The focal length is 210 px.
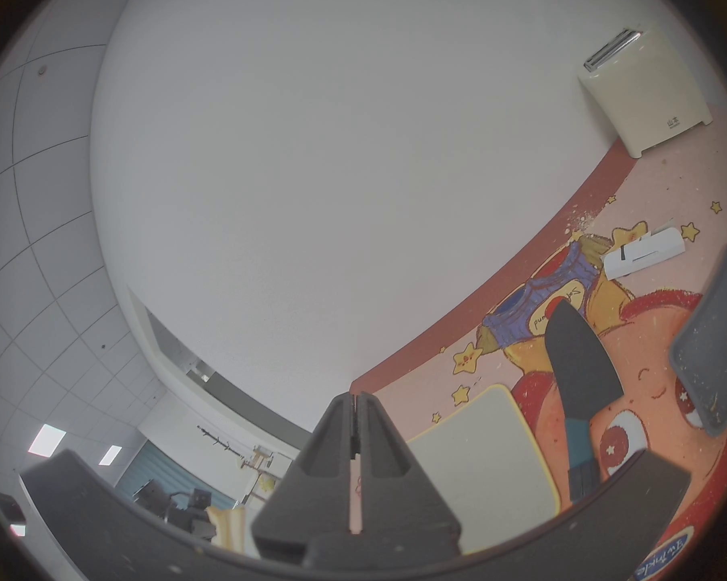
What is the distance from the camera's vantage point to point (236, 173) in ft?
1.364

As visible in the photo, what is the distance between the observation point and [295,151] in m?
0.365

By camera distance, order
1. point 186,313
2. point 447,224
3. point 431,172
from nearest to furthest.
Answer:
1. point 431,172
2. point 447,224
3. point 186,313

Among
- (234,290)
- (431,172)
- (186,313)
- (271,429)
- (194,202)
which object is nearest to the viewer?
(431,172)

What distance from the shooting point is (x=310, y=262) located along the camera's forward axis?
1.643ft

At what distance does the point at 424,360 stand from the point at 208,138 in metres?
0.753

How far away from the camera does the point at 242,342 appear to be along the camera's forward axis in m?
0.806

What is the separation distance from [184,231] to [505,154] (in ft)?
2.943

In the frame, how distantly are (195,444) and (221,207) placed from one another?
15.085 feet

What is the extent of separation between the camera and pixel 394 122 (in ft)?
0.989

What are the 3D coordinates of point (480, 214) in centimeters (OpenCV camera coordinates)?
(21.9, -14.2, 34.9)

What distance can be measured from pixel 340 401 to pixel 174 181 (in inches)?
30.95

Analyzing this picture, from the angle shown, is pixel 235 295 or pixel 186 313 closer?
pixel 235 295

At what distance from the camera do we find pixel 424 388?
1.253 ft

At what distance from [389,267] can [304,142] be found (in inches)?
12.45

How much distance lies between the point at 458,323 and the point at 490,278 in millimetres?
119

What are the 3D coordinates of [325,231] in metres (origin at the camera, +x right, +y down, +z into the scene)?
(-0.083, -0.130, 0.448)

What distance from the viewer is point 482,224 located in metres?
0.358

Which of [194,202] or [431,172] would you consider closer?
[431,172]

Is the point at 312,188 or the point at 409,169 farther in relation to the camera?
the point at 312,188

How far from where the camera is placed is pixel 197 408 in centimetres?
243.2

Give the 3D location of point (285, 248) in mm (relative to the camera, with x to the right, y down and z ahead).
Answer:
(-194, -106, 498)

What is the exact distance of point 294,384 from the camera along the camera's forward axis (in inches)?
34.21
